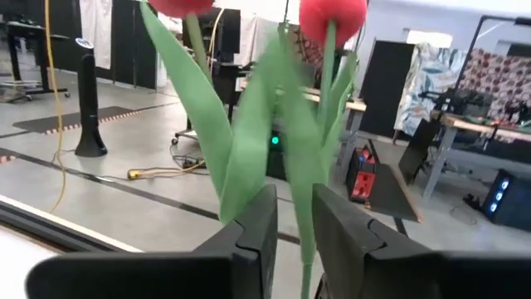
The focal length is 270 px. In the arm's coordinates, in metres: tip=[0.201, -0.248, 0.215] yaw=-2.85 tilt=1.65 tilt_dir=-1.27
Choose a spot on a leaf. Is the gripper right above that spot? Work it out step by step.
Leaf: at (200, 100)
Going straight down, the gripper lands at: (296, 196)
Error right in the image: about -0.044 m
Error up in the image: about 0.007 m
Image right, in the arm's axes = (cos(yaw), sin(yaw)) = (cos(-2.85), sin(-2.85)) = (-0.958, -0.287)
Image up, in the arm's axes = (-sin(yaw), cos(yaw)) = (0.287, -0.958)
Move = error right * image right + error up * image up = -0.044 * (-0.958, -0.287) + 0.007 * (0.287, -0.958) = (0.044, 0.006) m
Goal = tip + move = (0.201, -0.248) + (0.044, 0.006) = (0.245, -0.242) m
Distance to move = sqrt(0.044^2 + 0.006^2) = 0.044 m
Lined up (within 0.02 m)? 0.044 >= 0.02, so no
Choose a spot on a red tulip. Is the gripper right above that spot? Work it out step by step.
Red tulip: at (345, 12)
Going straight down, the gripper lands at: (296, 196)
Error right in the image: about 0.013 m
Error up in the image: about 0.037 m
Image right, in the arm's axes = (cos(yaw), sin(yaw)) = (cos(-2.85), sin(-2.85)) = (-0.958, -0.287)
Image up, in the arm's axes = (-sin(yaw), cos(yaw)) = (0.287, -0.958)
Move = error right * image right + error up * image up = 0.013 * (-0.958, -0.287) + 0.037 * (0.287, -0.958) = (-0.002, -0.039) m
Goal = tip + move = (0.201, -0.248) + (-0.002, -0.039) = (0.199, -0.287) m
Distance to move = sqrt((-0.002)^2 + (-0.039)^2) = 0.039 m
Lined up (within 0.02 m)? 0.039 >= 0.02, so no
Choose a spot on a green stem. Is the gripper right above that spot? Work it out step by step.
Green stem: at (192, 22)
Going straight down, the gripper lands at: (296, 196)
Error right in the image: about -0.055 m
Error up in the image: about 0.029 m
Image right, in the arm's axes = (cos(yaw), sin(yaw)) = (cos(-2.85), sin(-2.85)) = (-0.958, -0.287)
Image up, in the arm's axes = (-sin(yaw), cos(yaw)) = (0.287, -0.958)
Move = error right * image right + error up * image up = -0.055 * (-0.958, -0.287) + 0.029 * (0.287, -0.958) = (0.061, -0.012) m
Goal = tip + move = (0.201, -0.248) + (0.061, -0.012) = (0.262, -0.260) m
Distance to move = sqrt(0.061^2 + (-0.012)^2) = 0.062 m
Lined up (within 0.02 m)? 0.062 >= 0.02, so no
